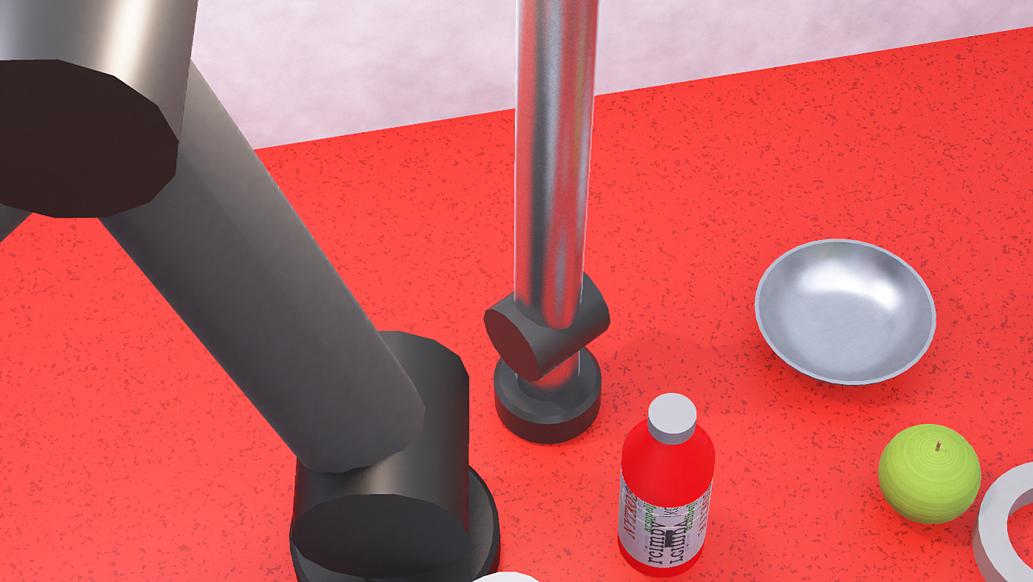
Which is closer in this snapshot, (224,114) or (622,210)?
(224,114)

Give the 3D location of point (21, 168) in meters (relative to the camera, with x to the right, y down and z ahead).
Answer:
(-0.226, -0.056, 0.810)

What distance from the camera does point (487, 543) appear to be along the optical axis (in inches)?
47.12

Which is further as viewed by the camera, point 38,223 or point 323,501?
point 38,223

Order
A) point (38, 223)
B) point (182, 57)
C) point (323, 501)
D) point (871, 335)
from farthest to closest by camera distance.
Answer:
point (38, 223)
point (871, 335)
point (323, 501)
point (182, 57)

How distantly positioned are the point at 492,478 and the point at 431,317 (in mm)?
150

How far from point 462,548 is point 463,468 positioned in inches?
1.95

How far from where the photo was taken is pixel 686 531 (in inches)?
46.09

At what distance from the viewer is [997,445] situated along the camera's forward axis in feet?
4.182

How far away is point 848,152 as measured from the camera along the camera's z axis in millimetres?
1441

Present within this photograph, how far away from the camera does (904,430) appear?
4.034 ft

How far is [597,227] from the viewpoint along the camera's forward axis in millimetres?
1401

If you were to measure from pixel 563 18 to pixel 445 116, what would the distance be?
0.531 m

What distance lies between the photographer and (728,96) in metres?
1.480

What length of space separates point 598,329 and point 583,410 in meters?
0.075

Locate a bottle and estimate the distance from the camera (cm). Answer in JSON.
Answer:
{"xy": [665, 489], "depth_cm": 112.5}

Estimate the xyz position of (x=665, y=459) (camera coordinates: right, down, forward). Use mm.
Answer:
(94, 105, 1116)

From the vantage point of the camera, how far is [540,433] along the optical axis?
4.160 ft
